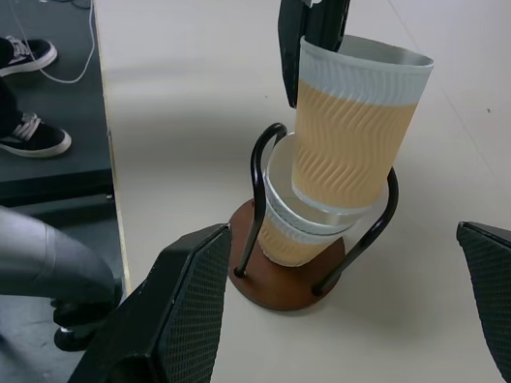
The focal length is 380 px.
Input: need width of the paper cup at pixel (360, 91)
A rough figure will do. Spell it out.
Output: Six centimetres.
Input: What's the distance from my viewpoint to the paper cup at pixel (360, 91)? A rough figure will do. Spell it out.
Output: Seventeen centimetres.
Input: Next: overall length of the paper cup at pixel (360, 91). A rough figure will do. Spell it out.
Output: Ten centimetres.
